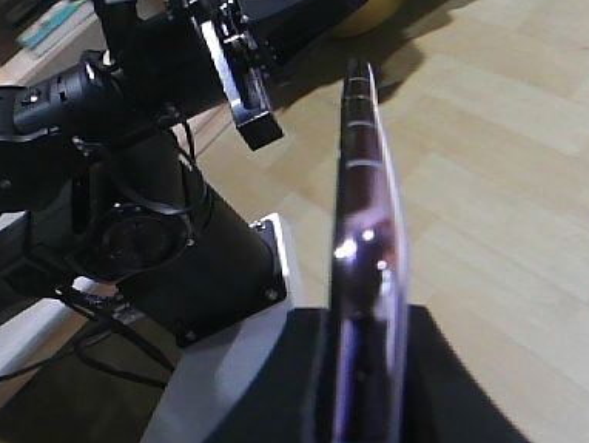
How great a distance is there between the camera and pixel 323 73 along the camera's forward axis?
2.024 m

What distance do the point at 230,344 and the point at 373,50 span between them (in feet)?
4.769

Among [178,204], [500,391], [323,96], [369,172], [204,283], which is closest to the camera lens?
[369,172]

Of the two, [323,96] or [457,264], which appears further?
[323,96]

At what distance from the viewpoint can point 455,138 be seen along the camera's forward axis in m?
1.663

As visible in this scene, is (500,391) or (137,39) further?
(500,391)

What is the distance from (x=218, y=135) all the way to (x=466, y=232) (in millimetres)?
892

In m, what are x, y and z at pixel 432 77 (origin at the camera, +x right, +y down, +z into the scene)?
(0.332, -0.345, 1.806)

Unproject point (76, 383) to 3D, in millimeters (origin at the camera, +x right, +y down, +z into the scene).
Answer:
(-487, 363, 1810)

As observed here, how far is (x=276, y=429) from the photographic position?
84 millimetres

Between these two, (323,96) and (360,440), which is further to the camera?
(323,96)

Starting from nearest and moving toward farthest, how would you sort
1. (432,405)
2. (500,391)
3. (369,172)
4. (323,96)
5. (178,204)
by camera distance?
(432,405) < (369,172) < (178,204) < (500,391) < (323,96)

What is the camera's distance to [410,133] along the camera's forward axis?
1736 millimetres

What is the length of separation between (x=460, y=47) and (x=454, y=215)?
0.547 metres

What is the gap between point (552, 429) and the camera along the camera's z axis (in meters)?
1.119

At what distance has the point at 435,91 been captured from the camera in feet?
5.818

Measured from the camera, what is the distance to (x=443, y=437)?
0.084m

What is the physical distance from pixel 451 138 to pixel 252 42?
1298mm

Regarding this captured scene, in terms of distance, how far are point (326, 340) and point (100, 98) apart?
36.4cm

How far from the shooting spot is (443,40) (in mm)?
1863

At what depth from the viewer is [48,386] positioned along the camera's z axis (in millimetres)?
1847

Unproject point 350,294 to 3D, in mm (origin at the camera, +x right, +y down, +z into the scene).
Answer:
(8, 10, 104)

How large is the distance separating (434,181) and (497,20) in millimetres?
486
